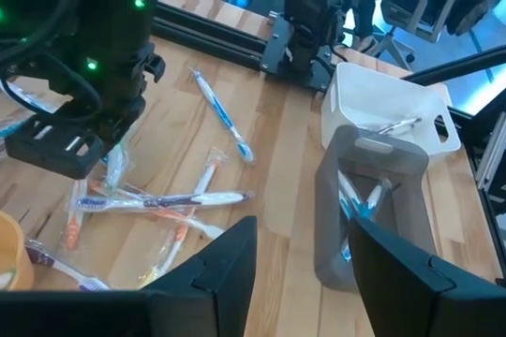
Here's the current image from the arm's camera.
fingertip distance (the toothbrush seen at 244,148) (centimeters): 32
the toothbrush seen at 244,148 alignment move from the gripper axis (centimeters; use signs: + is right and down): (-6, 6)
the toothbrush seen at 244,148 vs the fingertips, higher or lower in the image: higher
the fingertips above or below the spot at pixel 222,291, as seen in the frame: above
